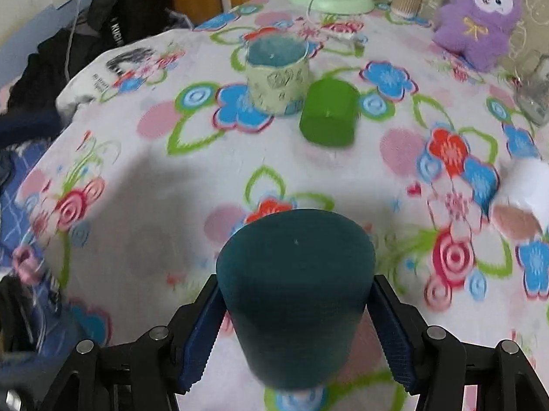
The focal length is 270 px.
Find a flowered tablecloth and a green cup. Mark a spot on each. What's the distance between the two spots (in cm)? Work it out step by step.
Flowered tablecloth: at (169, 192), depth: about 22.9 cm
Green cup: at (328, 111), depth: about 21.1 cm
Gap in the image plane: about 15.8 cm
Depth gap = 22.9 - 21.1 = 1.8 cm
Total distance = sqrt(gap in the image plane^2 + depth gap^2) = sqrt(15.8^2 + 1.8^2) = 15.9 cm
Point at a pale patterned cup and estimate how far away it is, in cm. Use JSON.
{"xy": [278, 77], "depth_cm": 21.8}
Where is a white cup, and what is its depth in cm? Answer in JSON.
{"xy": [526, 197], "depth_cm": 17.6}
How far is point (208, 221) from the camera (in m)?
0.219
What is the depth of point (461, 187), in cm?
24.2
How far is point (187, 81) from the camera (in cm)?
29.3
